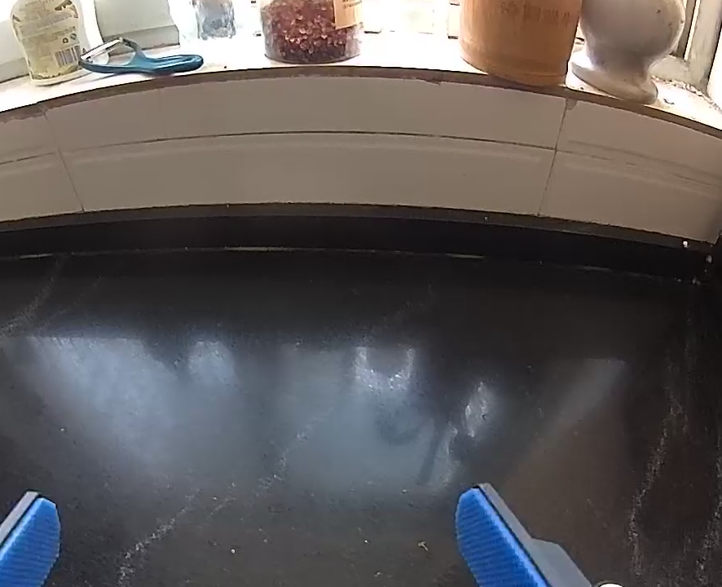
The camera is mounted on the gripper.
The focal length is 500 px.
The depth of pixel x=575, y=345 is four hundred nine millimetres.
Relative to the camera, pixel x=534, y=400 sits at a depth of three hundred sixty-nine millimetres.
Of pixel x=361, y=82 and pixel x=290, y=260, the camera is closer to pixel x=361, y=82.
